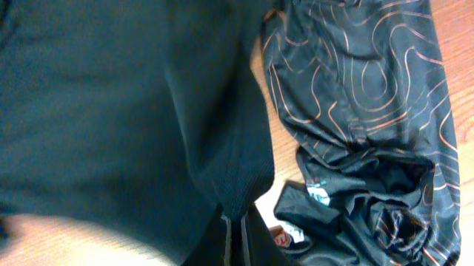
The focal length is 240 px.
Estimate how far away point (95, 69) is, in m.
0.267
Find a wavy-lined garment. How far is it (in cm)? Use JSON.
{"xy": [354, 71], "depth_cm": 26.5}
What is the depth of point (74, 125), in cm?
27.5
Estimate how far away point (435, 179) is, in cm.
27.4
